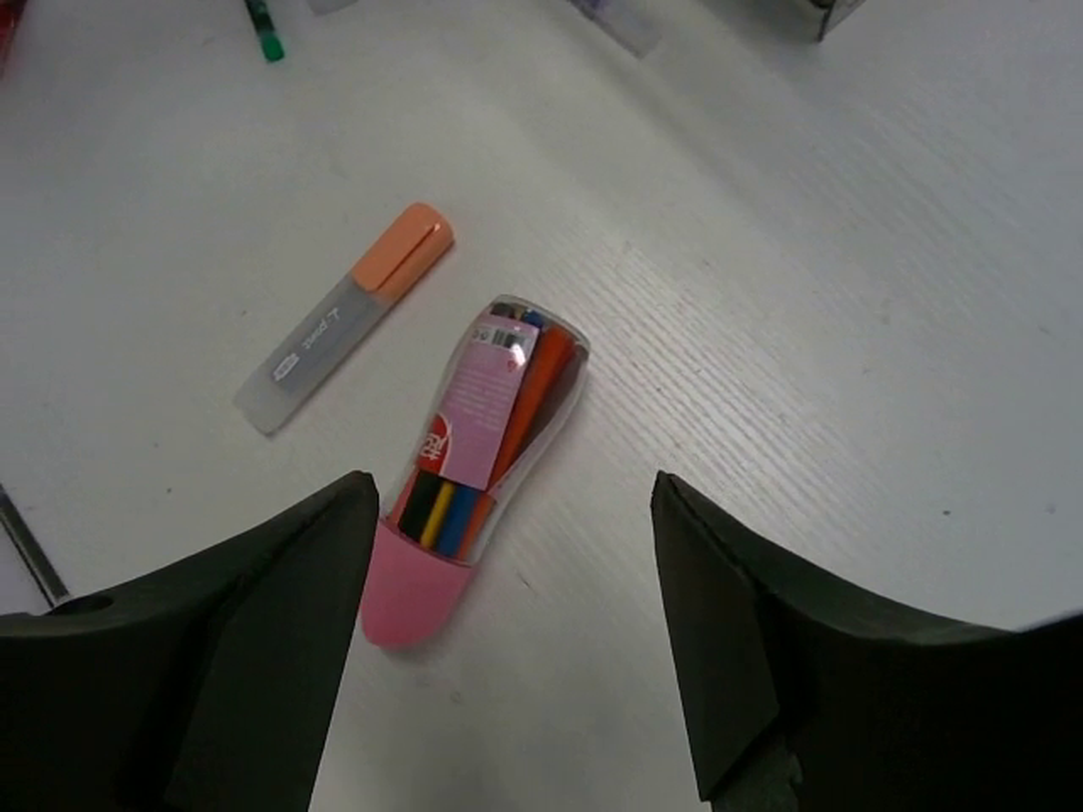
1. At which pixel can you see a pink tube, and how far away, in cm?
column 474, row 474, 23.1 cm
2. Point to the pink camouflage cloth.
not in frame
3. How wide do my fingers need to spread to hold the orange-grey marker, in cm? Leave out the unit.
2.4
